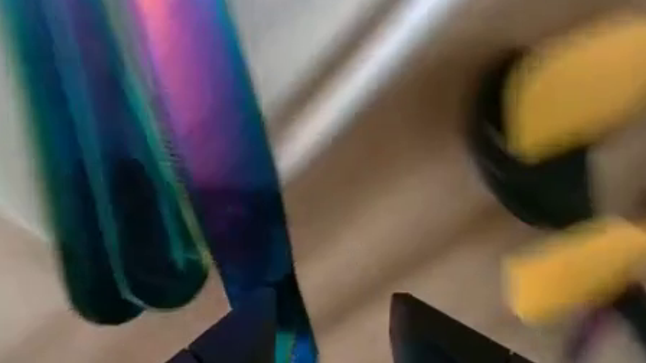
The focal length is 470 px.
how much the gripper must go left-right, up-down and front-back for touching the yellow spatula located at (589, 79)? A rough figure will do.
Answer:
100mm right, 52mm up, 83mm forward
